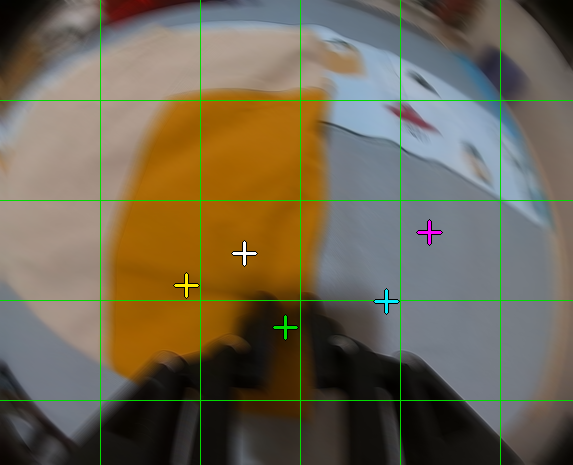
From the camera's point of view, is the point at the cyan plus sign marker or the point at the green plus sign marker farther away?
The point at the cyan plus sign marker
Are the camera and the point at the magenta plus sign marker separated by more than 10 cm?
Yes
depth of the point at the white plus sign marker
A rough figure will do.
~13 cm
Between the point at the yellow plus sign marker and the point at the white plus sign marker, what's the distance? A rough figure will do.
~4 cm
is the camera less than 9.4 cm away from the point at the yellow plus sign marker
No
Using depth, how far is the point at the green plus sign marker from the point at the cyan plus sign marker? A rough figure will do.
~8 cm
